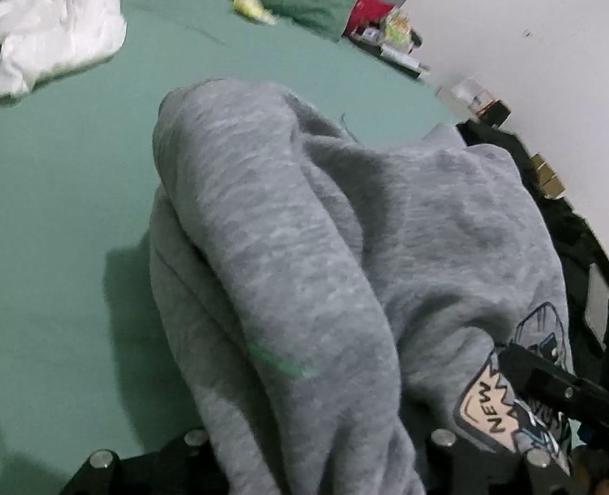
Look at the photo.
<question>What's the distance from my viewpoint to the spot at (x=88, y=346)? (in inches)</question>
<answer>4.7 inches, roughly.</answer>
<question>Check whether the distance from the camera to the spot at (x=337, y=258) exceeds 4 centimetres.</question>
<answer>Yes.</answer>
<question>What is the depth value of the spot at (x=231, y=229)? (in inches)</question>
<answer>Around 2.9 inches.</answer>
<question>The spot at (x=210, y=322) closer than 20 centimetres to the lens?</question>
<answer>Yes.</answer>
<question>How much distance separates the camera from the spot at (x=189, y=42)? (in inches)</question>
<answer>The depth is 15.4 inches.</answer>
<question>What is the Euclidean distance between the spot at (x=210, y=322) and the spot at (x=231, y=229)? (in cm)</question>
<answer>Approximately 2.6 centimetres.</answer>
